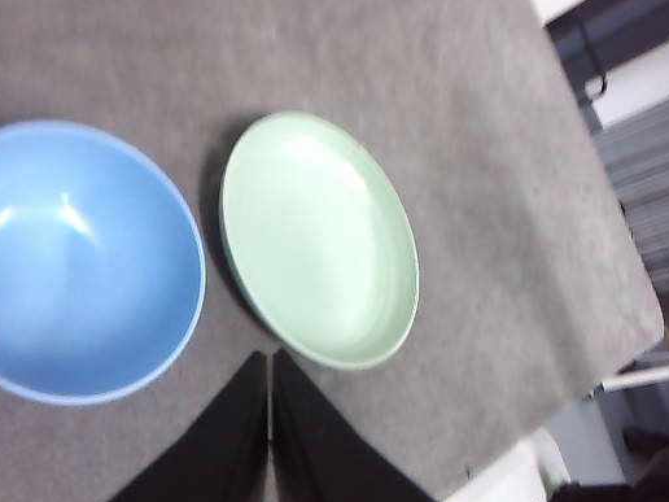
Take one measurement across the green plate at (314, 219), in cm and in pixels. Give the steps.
Real size ≈ 19.8 cm
Edges: (259, 120), (379, 361)
Size in the image = √((379 - 259)² + (361 - 120)²) = 269 px
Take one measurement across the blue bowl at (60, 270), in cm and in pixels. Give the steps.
Real size ≈ 13.9 cm
Edges: (59, 121), (59, 404)
Size in the image = 404 - 121 = 283 px
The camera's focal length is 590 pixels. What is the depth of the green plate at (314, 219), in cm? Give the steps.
Distance from the camera = focal length · real size / size in the image = 590 · 19.8 / 269 = 43.4 cm
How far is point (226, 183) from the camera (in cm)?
39.1
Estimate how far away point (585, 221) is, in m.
0.84
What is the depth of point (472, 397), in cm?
52.9
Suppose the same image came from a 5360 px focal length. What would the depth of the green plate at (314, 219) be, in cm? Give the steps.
Distance from the camera = focal length · real size / size in the image = 5360 · 19.8 / 269 = 394.5 cm
